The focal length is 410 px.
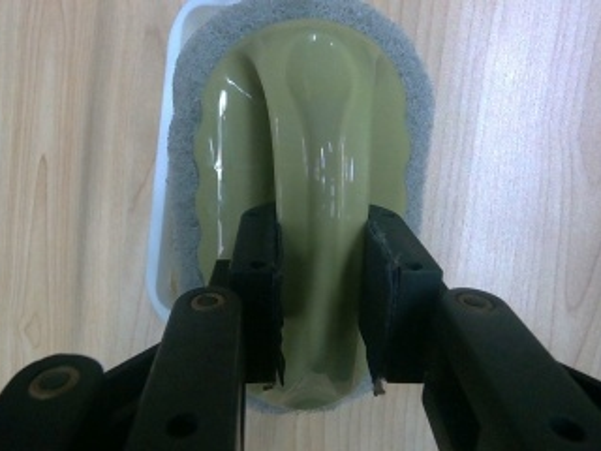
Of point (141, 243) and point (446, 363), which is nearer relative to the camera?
point (446, 363)

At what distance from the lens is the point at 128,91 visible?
0.704 feet

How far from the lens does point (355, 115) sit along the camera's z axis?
0.088 metres

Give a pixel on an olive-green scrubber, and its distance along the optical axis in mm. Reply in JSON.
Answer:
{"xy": [305, 121], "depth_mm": 86}

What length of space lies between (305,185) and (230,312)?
1.31 inches

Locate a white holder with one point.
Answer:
(162,188)

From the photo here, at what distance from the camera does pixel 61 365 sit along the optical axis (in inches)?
2.32

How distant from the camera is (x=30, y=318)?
0.234 meters

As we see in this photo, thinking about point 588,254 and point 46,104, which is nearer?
point 588,254

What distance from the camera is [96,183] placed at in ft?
0.726

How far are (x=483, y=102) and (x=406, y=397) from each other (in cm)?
14.8

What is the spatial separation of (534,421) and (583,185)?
0.181 metres

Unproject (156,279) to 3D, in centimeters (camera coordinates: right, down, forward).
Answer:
(-8.0, 3.0, 22.2)

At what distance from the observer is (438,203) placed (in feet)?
0.659

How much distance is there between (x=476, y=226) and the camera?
0.199m

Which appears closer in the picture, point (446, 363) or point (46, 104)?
point (446, 363)

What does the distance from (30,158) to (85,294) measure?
0.083 meters

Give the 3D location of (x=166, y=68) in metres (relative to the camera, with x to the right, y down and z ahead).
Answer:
(-0.071, -0.083, 0.211)

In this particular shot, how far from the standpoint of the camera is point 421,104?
0.116m
